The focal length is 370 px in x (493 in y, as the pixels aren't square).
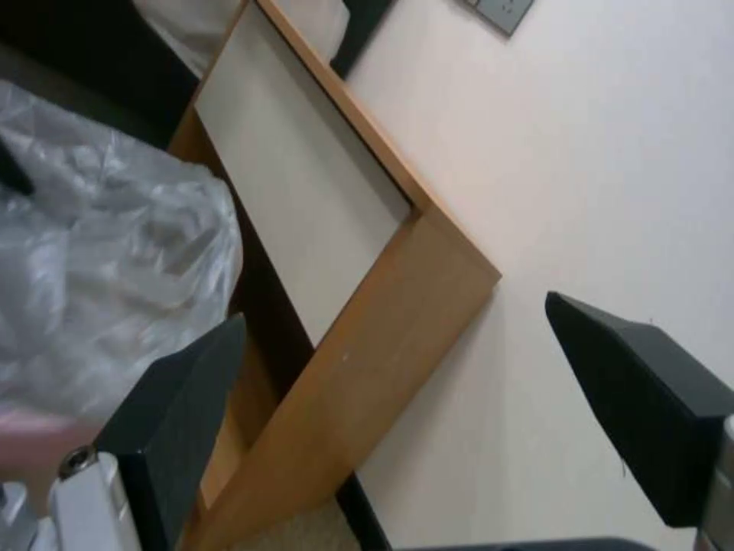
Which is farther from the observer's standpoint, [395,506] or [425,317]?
[395,506]

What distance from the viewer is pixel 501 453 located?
598 millimetres

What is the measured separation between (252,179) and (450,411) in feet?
1.426

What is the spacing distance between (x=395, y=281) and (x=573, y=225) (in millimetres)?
358

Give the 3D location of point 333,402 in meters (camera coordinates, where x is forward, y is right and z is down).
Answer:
(0.474, -0.044, 0.120)

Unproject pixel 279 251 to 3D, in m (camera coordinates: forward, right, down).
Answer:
(0.434, -0.103, -0.022)

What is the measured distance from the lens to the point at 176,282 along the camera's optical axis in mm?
263

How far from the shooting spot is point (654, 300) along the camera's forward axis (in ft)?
1.691

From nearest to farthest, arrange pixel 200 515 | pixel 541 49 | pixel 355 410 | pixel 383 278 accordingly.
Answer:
pixel 383 278 → pixel 200 515 → pixel 355 410 → pixel 541 49

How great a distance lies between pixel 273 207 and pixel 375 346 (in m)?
0.175

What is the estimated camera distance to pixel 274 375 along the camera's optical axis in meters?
0.688

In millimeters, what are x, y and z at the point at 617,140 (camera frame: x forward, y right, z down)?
(561, 381, -156)

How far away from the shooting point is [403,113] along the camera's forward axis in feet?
2.491

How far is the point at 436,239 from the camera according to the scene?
0.389 metres

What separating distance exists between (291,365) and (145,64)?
1.486 feet

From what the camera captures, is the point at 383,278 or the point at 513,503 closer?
the point at 383,278

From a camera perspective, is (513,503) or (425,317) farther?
(513,503)

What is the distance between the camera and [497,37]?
2.217 feet

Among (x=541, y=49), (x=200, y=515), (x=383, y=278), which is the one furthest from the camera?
(x=541, y=49)

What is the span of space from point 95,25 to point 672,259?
0.826 meters

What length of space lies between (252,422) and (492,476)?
393 millimetres

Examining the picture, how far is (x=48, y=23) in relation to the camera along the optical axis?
1.533ft

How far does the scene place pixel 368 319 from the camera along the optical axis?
40.0 cm
